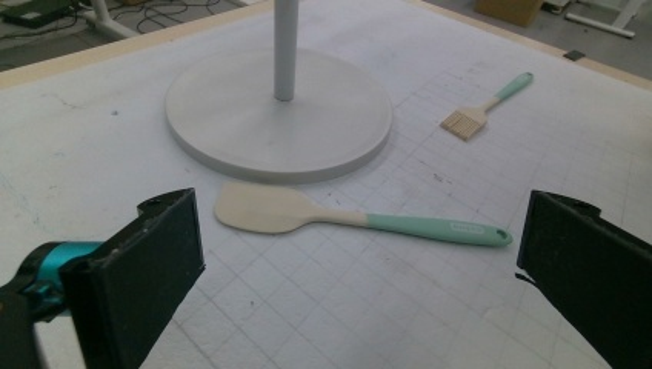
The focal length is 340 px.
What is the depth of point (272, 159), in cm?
25.5
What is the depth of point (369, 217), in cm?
23.3
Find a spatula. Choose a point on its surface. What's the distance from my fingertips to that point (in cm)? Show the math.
Where the fingertips would meet: pixel (354, 205), depth ≈ 11.4 cm
Spatula: pixel (346, 220), depth ≈ 23.1 cm
Forward = object depth - fingertip depth = 23.1 - 11.4 = 11.7 cm
Right of the fingertips ≈ 0.4 cm
Down from the fingertips ≈ 1.8 cm
Total distance = √(forward² + right² + down²) = √(11.7² + 0.4² + 1.8²) = 11.8 cm
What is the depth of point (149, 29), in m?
1.747
